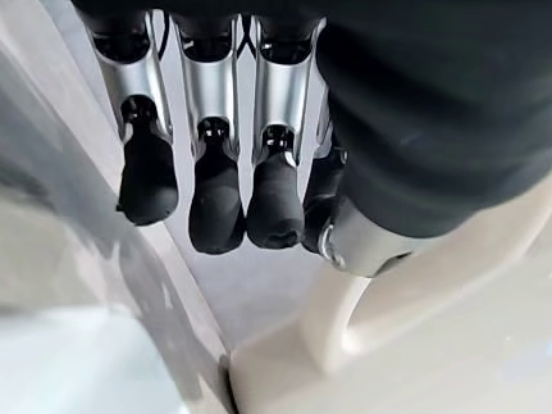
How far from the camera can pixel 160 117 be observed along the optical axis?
5.30 inches

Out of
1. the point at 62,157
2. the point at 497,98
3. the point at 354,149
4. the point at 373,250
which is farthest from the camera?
the point at 62,157

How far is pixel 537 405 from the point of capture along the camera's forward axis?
16.1 centimetres

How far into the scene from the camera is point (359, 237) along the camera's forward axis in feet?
0.31

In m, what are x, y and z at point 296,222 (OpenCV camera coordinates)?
(0.007, 0.005, 0.130)

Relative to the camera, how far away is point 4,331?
63mm

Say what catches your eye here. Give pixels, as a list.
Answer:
- cream cup (464, 374)

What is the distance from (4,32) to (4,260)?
0.12 m

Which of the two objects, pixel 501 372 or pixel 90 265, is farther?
pixel 501 372

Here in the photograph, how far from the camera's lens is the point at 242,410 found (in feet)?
0.55

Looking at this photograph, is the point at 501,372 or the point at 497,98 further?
the point at 501,372

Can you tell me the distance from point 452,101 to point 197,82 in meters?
0.09

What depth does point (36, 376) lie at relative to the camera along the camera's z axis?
0.07 m

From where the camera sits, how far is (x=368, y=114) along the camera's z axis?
0.07m

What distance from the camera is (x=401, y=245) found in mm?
91

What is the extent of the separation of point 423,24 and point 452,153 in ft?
0.07

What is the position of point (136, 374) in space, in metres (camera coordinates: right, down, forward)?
(-0.034, 0.041, 0.096)

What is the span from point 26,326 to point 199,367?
92 millimetres
